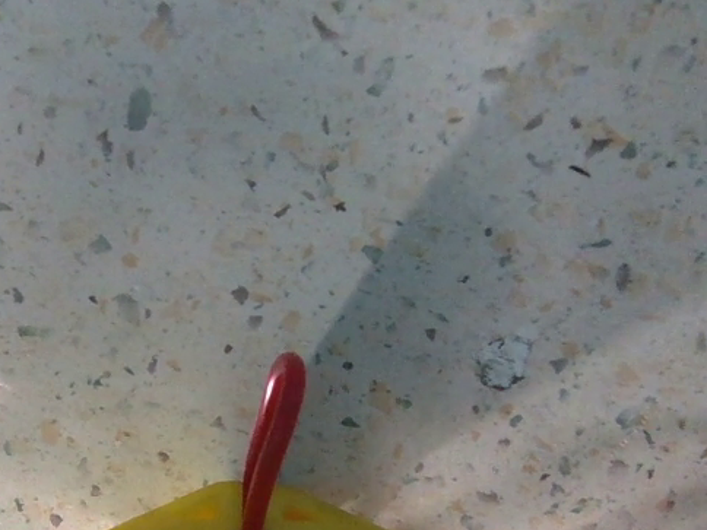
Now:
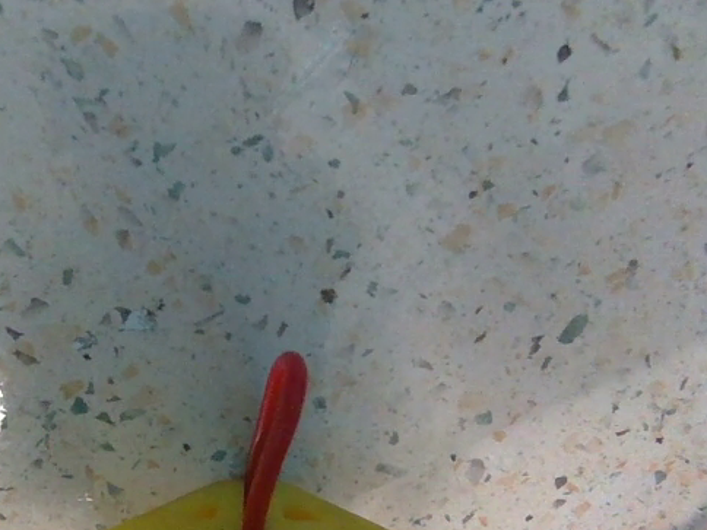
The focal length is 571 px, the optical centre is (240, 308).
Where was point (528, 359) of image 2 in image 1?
[107, 163]
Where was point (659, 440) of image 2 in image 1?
[339, 206]
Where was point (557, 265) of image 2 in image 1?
[73, 46]
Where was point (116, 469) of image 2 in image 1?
out of view
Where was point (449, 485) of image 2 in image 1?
[107, 333]
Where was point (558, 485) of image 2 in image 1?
[240, 300]
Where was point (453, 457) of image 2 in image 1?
[92, 299]
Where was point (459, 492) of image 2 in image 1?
[124, 338]
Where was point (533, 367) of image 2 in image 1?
[118, 169]
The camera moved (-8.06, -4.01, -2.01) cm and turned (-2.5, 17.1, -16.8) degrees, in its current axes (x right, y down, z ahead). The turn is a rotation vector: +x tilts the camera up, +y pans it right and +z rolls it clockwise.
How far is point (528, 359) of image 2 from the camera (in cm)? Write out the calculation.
In image 1: (107, 163)
Lens distortion: small
Without the rotation = (107, 163) rotated by (2.5, -17.1, 16.8) degrees = (-32, 55)
Parallax in x = -32 - 528 = -560 px
Pixels from centre = -32 - 240 = -272 px
Depth = (focal length × move right - pixels from centre × move ahead) / parallax = (571 × (-8.06) - (-272) × (-2.01)) / (-560) = (-4602.26 - 546.72) / (-560) = -5148.98 / (-560) = 9.2 cm
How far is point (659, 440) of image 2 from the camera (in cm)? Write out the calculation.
In image 1: (339, 206)
Lens distortion: small
Without the rotation = (339, 206) rotated by (2.5, -17.1, 16.8) degrees = (199, 190)
Parallax in x = 199 - 659 = -460 px
Pixels from centre = 199 - 240 = -41 px
Depth = (focal length × move right - pixels from centre × move ahead) / parallax = (571 × (-8.06) - (-41) × (-2.01)) / (-460) = (-4602.26 - 82.41) / (-460) = -4684.67 / (-460) = 10.2 cm
